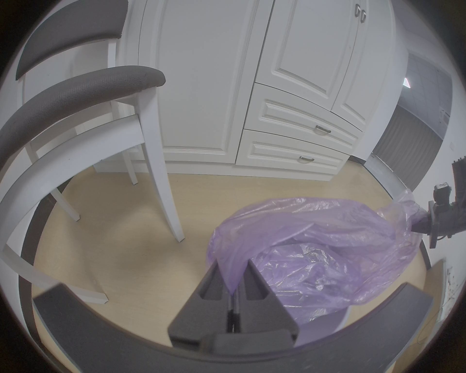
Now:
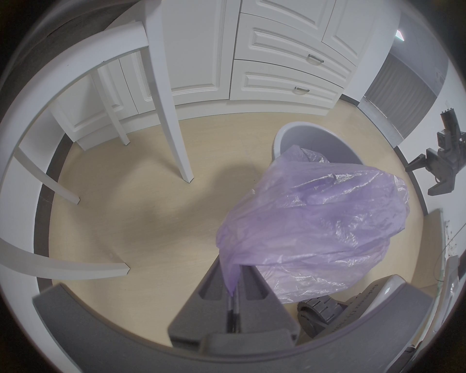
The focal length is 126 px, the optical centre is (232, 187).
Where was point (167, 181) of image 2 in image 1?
[160, 234]
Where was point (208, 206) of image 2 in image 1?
[191, 269]
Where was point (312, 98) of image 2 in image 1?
[316, 166]
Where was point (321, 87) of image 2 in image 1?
[327, 155]
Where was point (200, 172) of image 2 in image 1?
[191, 233]
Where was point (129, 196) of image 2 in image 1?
[123, 236]
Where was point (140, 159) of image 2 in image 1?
[142, 204]
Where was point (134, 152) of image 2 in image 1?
[138, 195]
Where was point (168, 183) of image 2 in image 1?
[160, 237]
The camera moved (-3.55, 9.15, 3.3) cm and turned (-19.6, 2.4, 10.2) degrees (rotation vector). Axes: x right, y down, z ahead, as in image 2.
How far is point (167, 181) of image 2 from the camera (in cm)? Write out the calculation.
In image 1: (160, 234)
Lens distortion: too large to triangulate
Depth ~ 38.2 cm
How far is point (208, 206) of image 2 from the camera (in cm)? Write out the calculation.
In image 1: (191, 269)
Lens distortion: too large to triangulate
Depth ~ 36.0 cm
